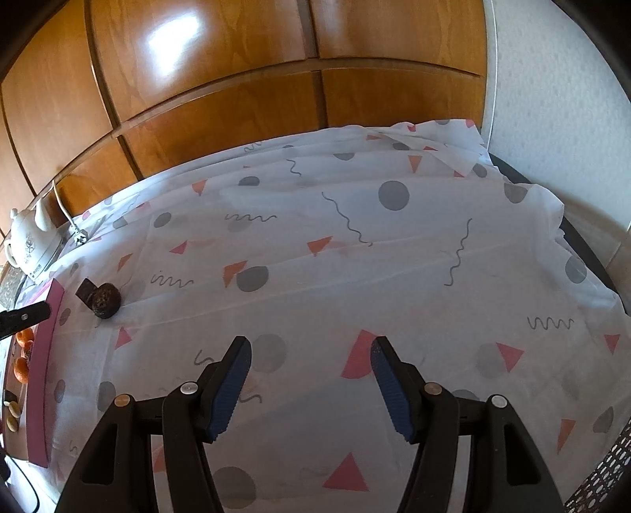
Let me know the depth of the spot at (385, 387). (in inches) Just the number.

3.6

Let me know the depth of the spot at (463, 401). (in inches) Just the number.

2.7

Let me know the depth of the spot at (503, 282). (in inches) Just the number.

6.6

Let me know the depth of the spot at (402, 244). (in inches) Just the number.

8.4

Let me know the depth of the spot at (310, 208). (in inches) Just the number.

10.2

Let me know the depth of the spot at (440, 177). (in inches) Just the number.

8.1

